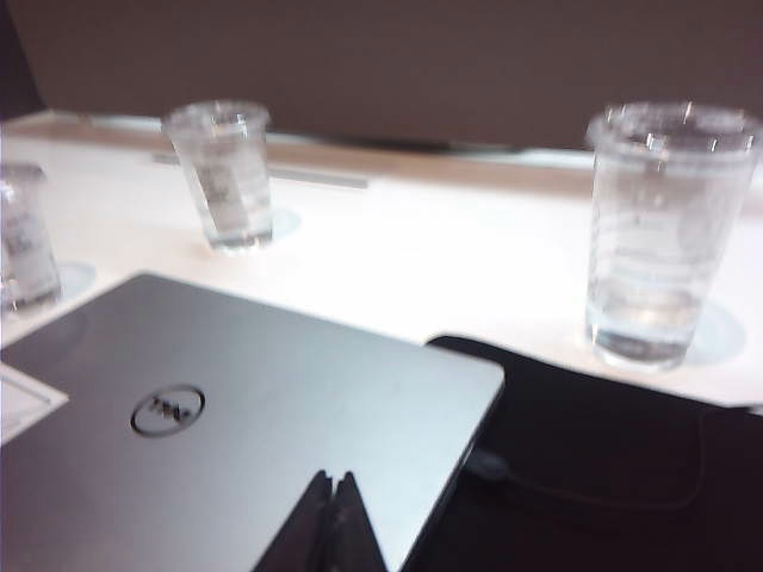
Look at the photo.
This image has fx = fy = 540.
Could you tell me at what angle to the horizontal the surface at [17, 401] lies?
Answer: approx. 1°
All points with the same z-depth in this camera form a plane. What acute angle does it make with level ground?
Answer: approx. 60°
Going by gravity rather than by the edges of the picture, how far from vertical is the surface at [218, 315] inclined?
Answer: approx. 89°
